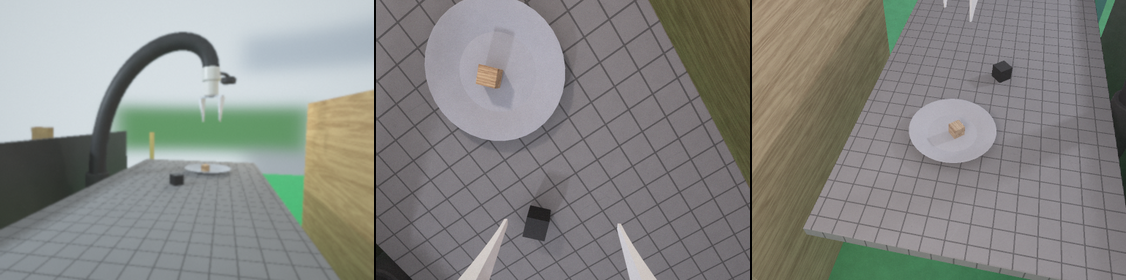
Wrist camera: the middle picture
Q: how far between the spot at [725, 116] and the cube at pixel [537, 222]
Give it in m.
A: 0.872 meters
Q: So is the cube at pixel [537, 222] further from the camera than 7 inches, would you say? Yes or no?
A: Yes
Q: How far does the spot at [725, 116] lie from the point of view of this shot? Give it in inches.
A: 35.5 inches
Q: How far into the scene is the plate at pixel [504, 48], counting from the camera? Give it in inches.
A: 13.9 inches
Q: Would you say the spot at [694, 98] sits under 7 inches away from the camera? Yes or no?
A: No
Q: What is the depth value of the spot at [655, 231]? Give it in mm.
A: 428 millimeters
